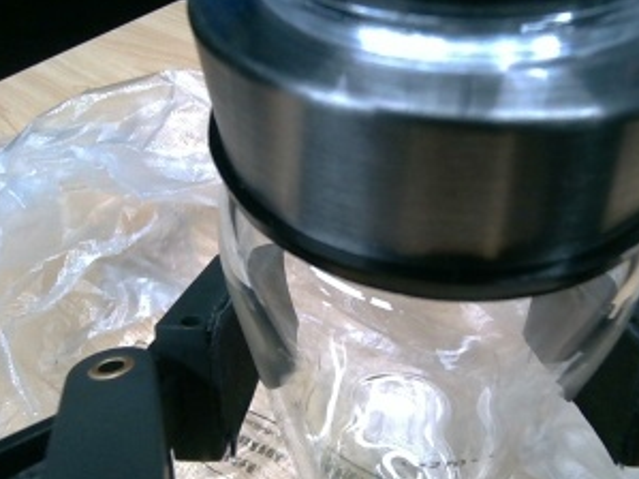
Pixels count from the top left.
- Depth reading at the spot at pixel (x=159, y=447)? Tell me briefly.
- Approximately 2.1 in.
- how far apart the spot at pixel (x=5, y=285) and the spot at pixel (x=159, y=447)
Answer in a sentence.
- I get 7.7 in.
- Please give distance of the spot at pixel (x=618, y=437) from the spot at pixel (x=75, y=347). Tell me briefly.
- Close to 9.4 in.
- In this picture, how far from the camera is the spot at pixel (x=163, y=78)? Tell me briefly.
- Depth: 8.8 in.
